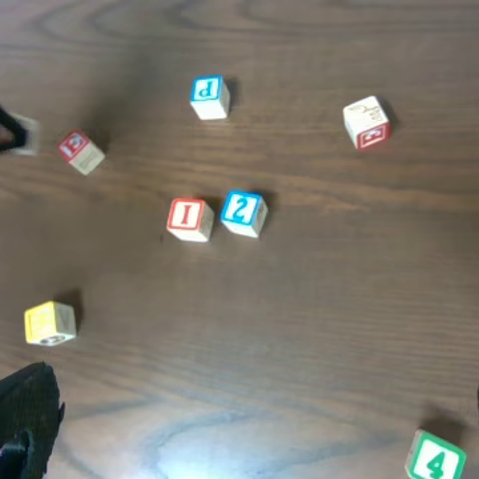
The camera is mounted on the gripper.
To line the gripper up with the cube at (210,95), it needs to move five centimetres left.
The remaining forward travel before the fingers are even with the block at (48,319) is twenty-four centimetres.
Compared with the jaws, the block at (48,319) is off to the left.
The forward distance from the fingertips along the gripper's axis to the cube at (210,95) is thirty-seven centimetres.
